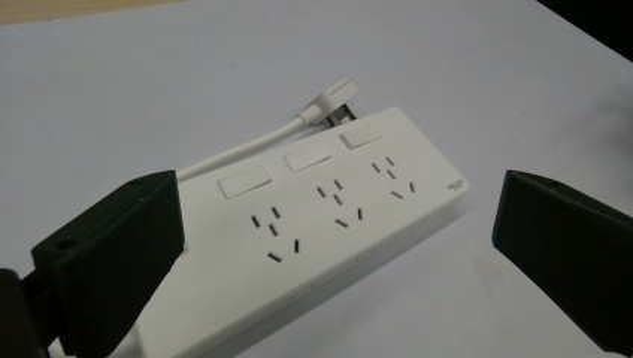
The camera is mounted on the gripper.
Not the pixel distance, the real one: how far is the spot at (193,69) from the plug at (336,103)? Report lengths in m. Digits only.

0.13

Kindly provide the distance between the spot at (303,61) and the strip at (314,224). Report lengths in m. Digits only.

0.18

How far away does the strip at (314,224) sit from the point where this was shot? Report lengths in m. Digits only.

0.19

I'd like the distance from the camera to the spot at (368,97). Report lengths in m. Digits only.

0.29

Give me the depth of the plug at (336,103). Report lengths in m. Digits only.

0.23

